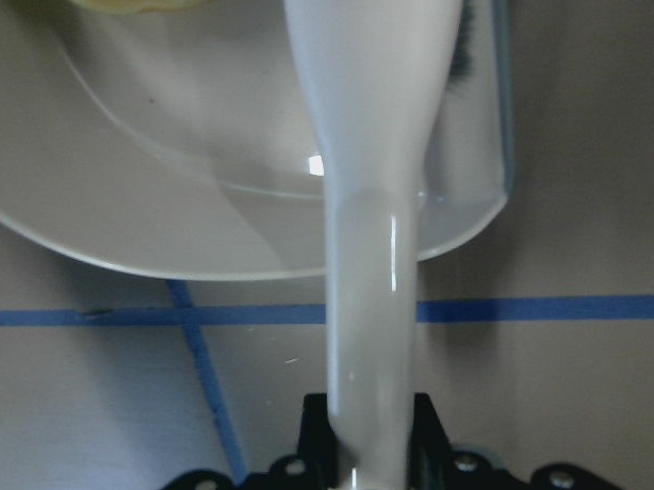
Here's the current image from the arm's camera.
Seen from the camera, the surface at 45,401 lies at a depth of 29 centimetres.
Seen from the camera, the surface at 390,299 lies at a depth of 13 centimetres.
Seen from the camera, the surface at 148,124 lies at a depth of 19 centimetres.
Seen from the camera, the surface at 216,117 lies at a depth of 18 centimetres.
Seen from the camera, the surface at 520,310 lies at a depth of 18 centimetres.
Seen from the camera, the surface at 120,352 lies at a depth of 25 centimetres.
